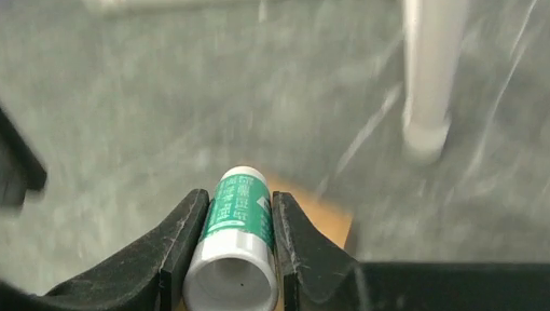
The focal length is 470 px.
Which one is deeper in the image, the point at (241, 220) or the point at (301, 201)? -> the point at (301, 201)
Which one is deeper in the image, the point at (421, 25) or the point at (368, 178)? -> the point at (368, 178)
Which one is deeper in the image, the point at (306, 28) or the point at (519, 123)? -> the point at (306, 28)
i need the depth for the point at (480, 239) -> 383 mm
